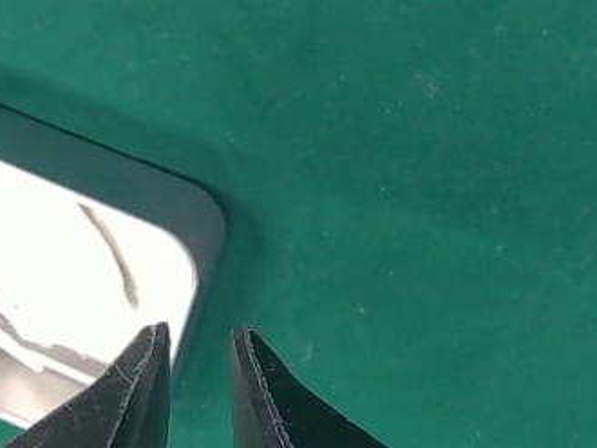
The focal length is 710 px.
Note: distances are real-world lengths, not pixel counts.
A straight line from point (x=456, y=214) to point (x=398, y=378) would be 6 centimeters long.
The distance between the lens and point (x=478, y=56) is 18 centimeters.
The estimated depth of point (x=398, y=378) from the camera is 22 centimeters.
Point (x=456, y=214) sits 19 centimeters from the camera.
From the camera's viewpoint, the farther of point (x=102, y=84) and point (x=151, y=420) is point (x=102, y=84).
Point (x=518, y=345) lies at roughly 21 centimeters from the camera.
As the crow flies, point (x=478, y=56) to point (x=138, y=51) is 9 centimeters.
